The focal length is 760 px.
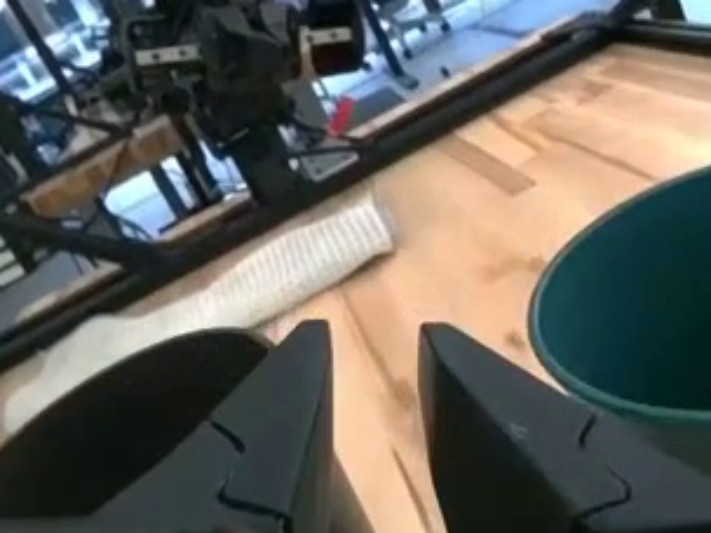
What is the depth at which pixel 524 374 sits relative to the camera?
3.50 inches

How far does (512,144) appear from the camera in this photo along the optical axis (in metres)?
0.664

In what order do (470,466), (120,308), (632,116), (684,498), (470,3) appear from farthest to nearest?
(470,3), (120,308), (632,116), (470,466), (684,498)

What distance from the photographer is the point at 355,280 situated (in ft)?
1.890

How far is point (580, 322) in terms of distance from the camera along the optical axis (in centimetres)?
17.1

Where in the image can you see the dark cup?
(125, 416)

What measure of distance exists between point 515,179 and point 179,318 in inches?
11.59

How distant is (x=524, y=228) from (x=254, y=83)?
0.738 ft

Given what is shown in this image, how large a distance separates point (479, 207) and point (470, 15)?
4.485 metres

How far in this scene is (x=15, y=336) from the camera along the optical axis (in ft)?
2.558

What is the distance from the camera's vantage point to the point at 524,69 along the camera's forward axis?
781mm

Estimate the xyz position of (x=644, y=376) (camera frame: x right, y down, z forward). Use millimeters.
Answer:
(66, 25, 181)

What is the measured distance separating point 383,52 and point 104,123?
9.987ft

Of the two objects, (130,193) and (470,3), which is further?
(470,3)

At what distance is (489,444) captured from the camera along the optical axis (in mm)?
82

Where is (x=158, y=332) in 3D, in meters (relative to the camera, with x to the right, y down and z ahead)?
(-0.164, 0.054, 0.631)

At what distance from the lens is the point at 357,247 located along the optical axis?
23.05 inches

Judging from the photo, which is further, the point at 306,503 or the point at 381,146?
the point at 381,146
